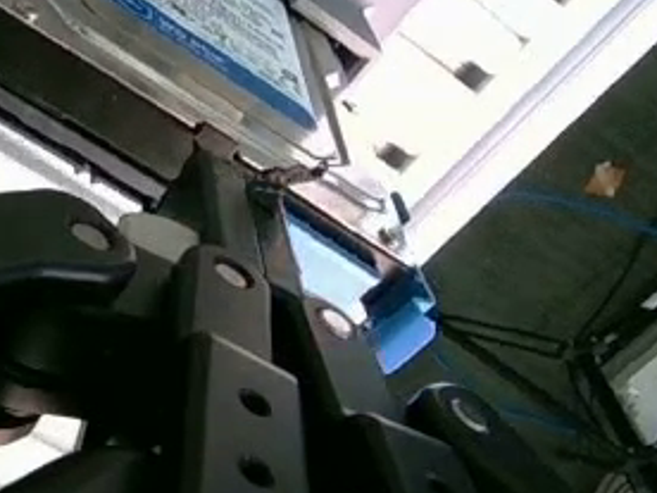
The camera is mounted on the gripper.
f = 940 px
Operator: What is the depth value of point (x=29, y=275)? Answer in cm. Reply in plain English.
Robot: The estimated depth of point (x=29, y=275) from the camera is 9.7 cm.
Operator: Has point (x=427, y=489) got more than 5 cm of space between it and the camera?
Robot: Yep.
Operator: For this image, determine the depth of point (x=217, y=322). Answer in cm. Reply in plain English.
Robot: Point (x=217, y=322) appears at a camera distance of 10.5 cm.
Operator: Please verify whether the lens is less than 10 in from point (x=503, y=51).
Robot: Nope.
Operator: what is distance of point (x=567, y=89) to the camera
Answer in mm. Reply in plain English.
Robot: The depth of point (x=567, y=89) is 355 mm.
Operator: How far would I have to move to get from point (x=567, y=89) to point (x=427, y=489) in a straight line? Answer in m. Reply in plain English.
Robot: The real-world distance between point (x=567, y=89) and point (x=427, y=489) is approximately 0.283 m.
